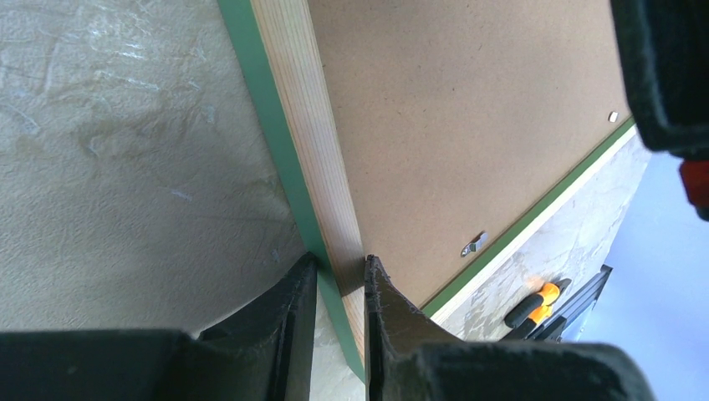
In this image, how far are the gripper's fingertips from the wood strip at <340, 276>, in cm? The straight-line distance between the gripper tips and the wood strip at <340, 276> is 0.8 centimetres.
